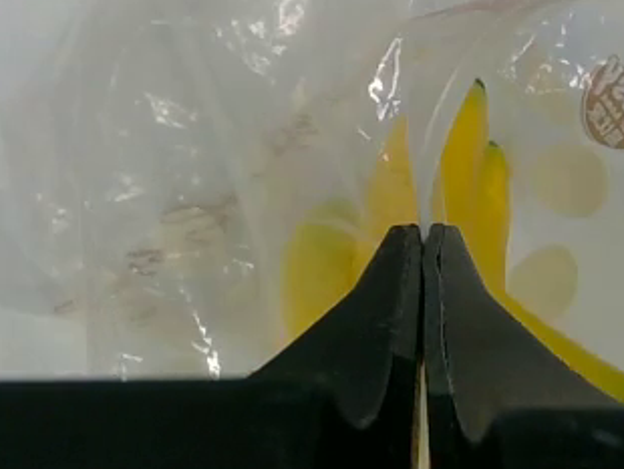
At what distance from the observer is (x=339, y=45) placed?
0.359 meters

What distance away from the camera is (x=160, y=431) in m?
0.035

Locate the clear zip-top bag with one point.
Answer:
[268, 105]

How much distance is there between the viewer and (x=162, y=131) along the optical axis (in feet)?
1.107

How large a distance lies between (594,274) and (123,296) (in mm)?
204

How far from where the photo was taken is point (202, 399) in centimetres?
3.6

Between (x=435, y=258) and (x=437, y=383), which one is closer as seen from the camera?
(x=437, y=383)

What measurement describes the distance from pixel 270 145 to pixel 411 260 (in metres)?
0.228

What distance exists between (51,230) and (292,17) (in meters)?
0.136

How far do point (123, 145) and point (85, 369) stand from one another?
89 mm

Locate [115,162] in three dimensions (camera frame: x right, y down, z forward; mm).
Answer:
(-79, -30, 333)

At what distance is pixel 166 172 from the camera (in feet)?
1.098

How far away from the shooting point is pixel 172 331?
0.324 meters

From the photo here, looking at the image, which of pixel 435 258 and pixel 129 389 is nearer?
pixel 129 389

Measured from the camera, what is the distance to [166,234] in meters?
0.329

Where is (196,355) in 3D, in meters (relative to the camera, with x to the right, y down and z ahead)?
(-0.044, 0.047, 0.326)

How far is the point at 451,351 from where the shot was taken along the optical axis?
0.289ft
